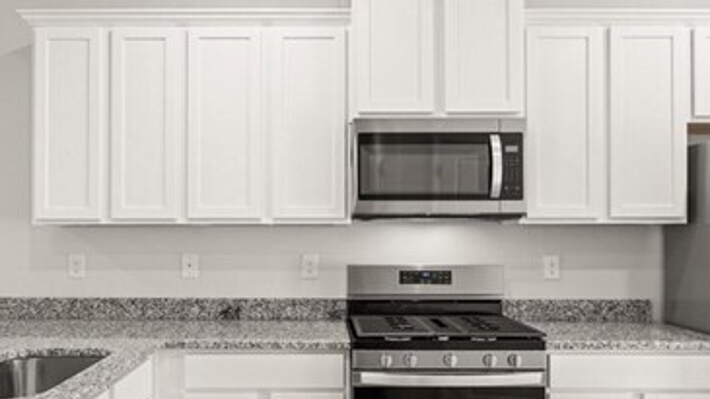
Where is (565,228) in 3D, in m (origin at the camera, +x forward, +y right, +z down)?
(3.56, 1.02, 0.15)

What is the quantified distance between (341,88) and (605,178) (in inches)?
48.6

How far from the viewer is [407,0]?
3.14m

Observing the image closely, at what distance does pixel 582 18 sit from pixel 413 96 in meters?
0.84

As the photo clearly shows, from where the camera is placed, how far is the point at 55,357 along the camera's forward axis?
2.54 meters

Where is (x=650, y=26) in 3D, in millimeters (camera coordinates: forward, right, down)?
(3266, 1295, -756)

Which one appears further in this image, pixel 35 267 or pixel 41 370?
pixel 35 267

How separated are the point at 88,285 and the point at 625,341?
2.46 meters

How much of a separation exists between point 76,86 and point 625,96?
2.40 m

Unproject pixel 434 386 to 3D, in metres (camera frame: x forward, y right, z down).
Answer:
(2.77, 0.31, 0.73)

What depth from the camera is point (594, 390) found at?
290 cm

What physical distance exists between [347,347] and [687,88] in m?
1.89

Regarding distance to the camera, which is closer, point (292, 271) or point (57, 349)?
point (57, 349)

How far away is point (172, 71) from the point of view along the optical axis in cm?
316

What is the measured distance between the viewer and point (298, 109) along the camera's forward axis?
10.4 ft

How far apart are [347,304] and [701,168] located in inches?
66.7

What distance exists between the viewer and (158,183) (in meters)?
3.14

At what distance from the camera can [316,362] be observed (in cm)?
285

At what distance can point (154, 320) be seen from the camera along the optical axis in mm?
3412

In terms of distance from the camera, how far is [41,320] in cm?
342
